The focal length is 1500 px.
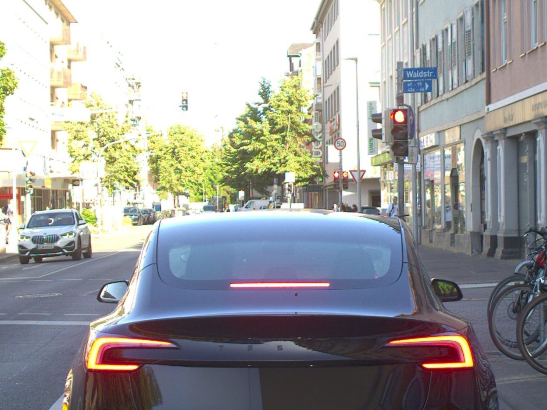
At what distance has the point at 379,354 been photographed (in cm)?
574

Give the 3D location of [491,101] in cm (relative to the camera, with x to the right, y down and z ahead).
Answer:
(603, -286, 4161)

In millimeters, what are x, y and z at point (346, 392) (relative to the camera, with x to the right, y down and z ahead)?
(279, 711, 5737)

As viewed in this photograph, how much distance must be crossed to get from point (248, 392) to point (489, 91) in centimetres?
3667

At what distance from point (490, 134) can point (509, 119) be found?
377cm

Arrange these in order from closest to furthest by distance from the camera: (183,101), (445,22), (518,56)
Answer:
(518,56) → (445,22) → (183,101)

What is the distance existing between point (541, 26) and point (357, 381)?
29.7 m

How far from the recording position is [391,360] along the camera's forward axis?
575 cm

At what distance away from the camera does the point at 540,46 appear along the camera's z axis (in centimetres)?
3457

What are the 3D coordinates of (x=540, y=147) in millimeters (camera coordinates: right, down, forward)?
(6218, -1325, 35004)

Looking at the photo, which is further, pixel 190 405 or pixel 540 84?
pixel 540 84

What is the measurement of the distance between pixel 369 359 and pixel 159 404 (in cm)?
82

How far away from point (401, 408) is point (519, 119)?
31.7 meters

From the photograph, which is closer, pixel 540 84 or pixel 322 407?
pixel 322 407

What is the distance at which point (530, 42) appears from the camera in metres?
35.7

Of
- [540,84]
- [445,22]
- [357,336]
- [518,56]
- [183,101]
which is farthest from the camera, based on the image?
[183,101]

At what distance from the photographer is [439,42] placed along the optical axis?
173 ft

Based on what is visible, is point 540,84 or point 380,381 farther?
point 540,84

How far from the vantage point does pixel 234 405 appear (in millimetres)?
5752

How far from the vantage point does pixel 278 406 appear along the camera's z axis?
576 centimetres

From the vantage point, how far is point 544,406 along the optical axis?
10.9 meters

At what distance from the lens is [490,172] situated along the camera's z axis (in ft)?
141

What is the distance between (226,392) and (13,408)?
5.81 meters
